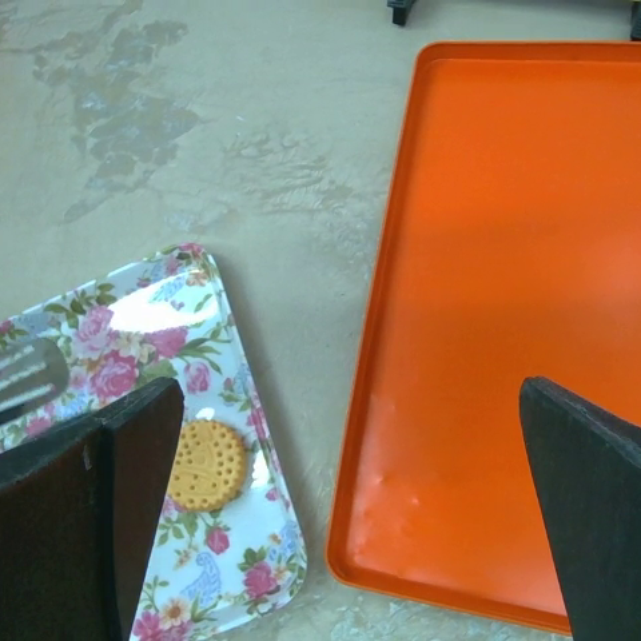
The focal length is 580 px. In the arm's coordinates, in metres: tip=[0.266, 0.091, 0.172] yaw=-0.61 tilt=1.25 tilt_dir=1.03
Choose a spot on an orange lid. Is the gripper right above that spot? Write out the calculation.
Orange lid: pixel (578, 266)
Where the gripper would land: (418, 465)
Offset right in the picture ≈ 0.091 m
Offset up in the picture ≈ 0.104 m
Picture right, in the arm's axes = (cos(yaw), sin(yaw)) = (cos(-0.61), sin(-0.61)) = (0.820, -0.573)
Picture up, in the arm's axes = (-sin(yaw), cos(yaw)) = (0.573, 0.820)
Move = offset right × picture right + offset up × picture up = 0.091 × (0.820, -0.573) + 0.104 × (0.573, 0.820) = (0.134, 0.033) m
Goal = tip + move = (0.266, 0.091) + (0.134, 0.033) = (0.400, 0.124) m
Length of the move = √(0.134² + 0.033²) = 0.138 m
Lined up (within 0.02 m)? 0.138 ≥ 0.02, so no
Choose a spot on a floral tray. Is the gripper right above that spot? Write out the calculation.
Floral tray: pixel (142, 326)
Where the gripper would land: (418, 465)
Offset right in the picture ≈ -0.164 m
Offset up in the picture ≈ 0.086 m
Picture right, in the arm's axes = (cos(yaw), sin(yaw)) = (cos(-0.61), sin(-0.61)) = (0.820, -0.573)
Picture up, in the arm's axes = (-sin(yaw), cos(yaw)) = (0.573, 0.820)
Move = offset right × picture right + offset up × picture up = -0.164 × (0.820, -0.573) + 0.086 × (0.573, 0.820) = (-0.085, 0.164) m
Goal = tip + move = (0.266, 0.091) + (-0.085, 0.164) = (0.181, 0.255) m
Length of the move = √((-0.085)² + 0.164²) = 0.185 m
Lined up (within 0.02 m)? 0.185 ≥ 0.02, so no
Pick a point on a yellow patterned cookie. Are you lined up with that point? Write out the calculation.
Yellow patterned cookie: pixel (208, 470)
Where the gripper would land: (418, 465)
Offset right in the picture ≈ -0.109 m
Offset up in the picture ≈ -0.002 m
Picture right, in the arm's axes = (cos(yaw), sin(yaw)) = (cos(-0.61), sin(-0.61)) = (0.820, -0.573)
Picture up, in the arm's axes = (-sin(yaw), cos(yaw)) = (0.573, 0.820)
Move = offset right × picture right + offset up × picture up = -0.109 × (0.820, -0.573) + (-0.002) × (0.573, 0.820) = (-0.091, 0.061) m
Goal = tip + move = (0.266, 0.091) + (-0.091, 0.061) = (0.175, 0.152) m
Length of the move = √((-0.091)² + 0.061²) = 0.110 m
Lined up (within 0.02 m)? 0.110 ≥ 0.02, so no
